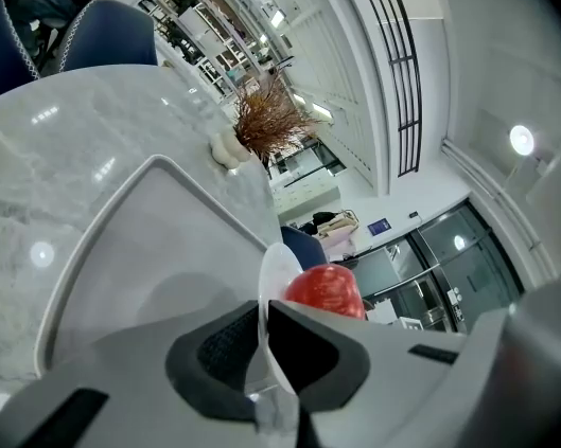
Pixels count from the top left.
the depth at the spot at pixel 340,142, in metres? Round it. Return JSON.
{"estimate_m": 4.41}
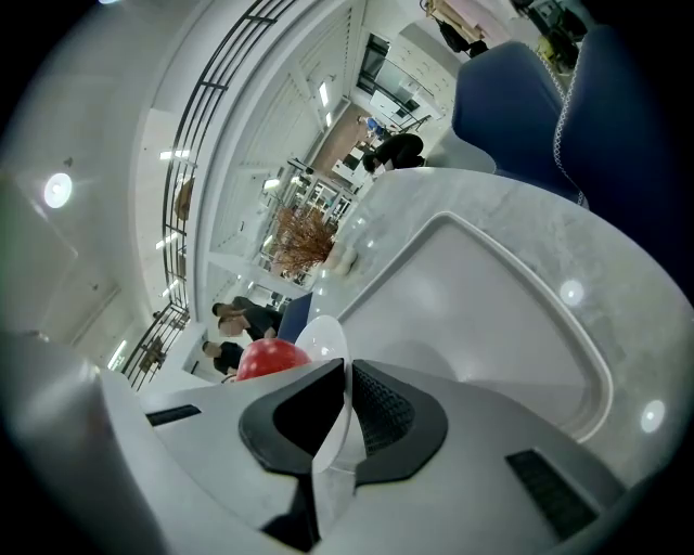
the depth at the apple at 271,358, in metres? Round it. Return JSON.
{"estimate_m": 0.13}
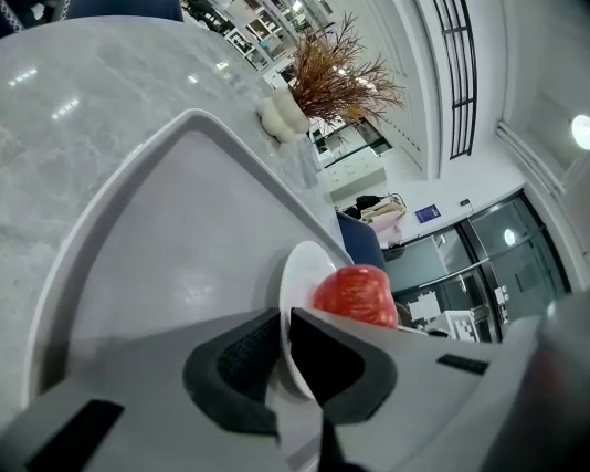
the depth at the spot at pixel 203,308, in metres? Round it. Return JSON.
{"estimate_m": 0.09}
